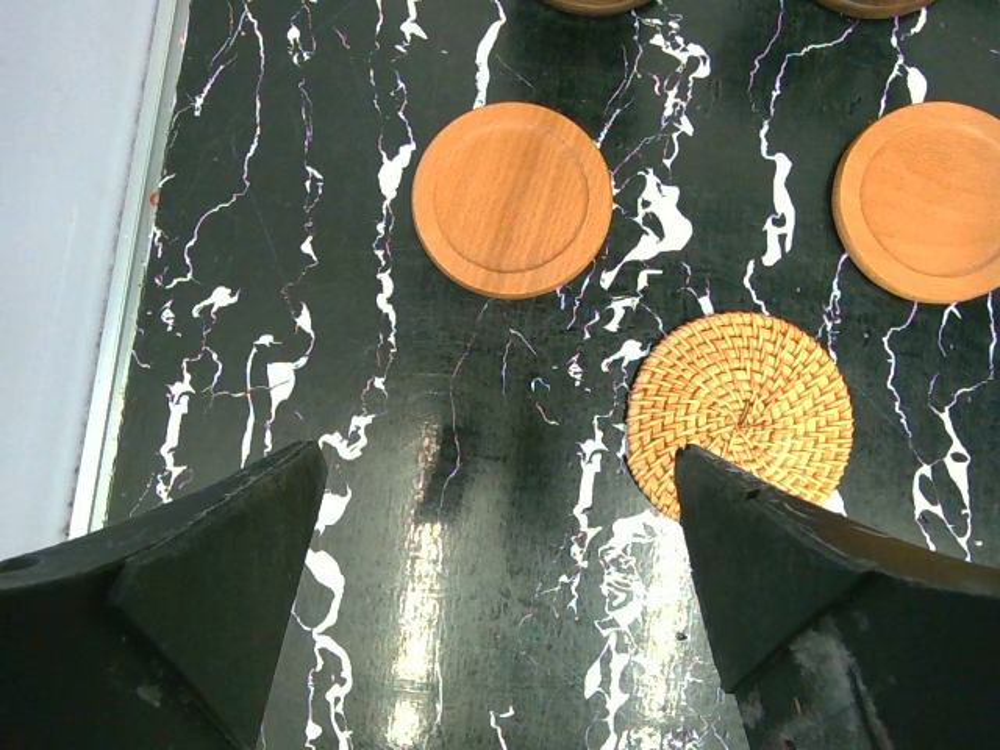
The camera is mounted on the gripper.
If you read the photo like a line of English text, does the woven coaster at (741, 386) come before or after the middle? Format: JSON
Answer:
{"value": "after"}
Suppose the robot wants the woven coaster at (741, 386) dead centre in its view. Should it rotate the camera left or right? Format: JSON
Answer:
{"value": "right"}
